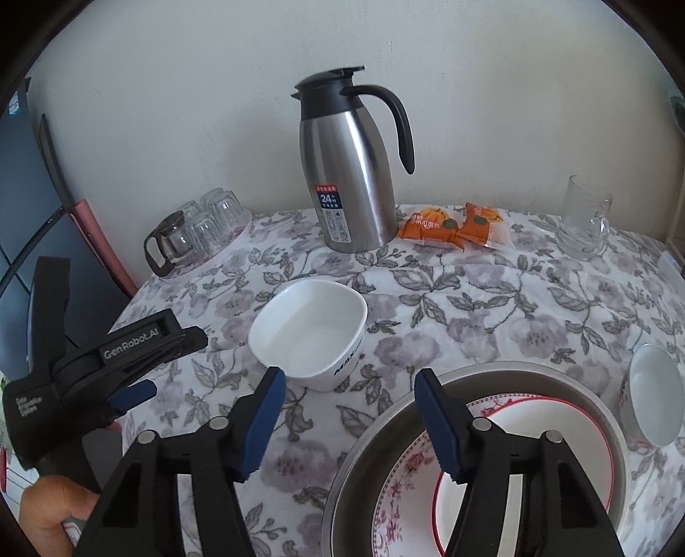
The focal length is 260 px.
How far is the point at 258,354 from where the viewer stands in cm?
23.0

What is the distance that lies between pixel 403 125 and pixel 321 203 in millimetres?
161

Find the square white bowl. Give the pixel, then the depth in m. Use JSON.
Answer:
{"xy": [309, 332], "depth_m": 0.309}

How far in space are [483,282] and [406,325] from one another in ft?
0.381

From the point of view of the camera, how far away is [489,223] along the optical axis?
322 millimetres

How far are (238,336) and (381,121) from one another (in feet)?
1.407

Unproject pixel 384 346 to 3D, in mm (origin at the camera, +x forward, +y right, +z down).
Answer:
(278, 40, 48)

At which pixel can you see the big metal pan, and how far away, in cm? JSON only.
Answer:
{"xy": [492, 373], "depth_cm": 17.2}

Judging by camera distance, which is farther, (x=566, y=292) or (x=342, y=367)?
(x=566, y=292)

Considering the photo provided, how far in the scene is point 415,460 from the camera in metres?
0.152

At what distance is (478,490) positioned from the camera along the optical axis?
4.7cm

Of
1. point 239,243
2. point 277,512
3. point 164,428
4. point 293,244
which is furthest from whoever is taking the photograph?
point 239,243

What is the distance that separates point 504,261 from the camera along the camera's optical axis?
31.4 centimetres

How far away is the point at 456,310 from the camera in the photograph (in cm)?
28.6

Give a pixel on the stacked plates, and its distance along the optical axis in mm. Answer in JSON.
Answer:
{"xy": [527, 411], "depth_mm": 117}

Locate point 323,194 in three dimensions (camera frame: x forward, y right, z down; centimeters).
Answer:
(34.3, -3.3, -14.9)

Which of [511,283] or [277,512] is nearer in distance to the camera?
[277,512]

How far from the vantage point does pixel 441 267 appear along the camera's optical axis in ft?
1.058

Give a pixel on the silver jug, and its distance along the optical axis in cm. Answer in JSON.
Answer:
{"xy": [349, 172], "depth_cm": 31.7}

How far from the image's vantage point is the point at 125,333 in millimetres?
98

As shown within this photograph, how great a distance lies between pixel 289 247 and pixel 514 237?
0.385 metres
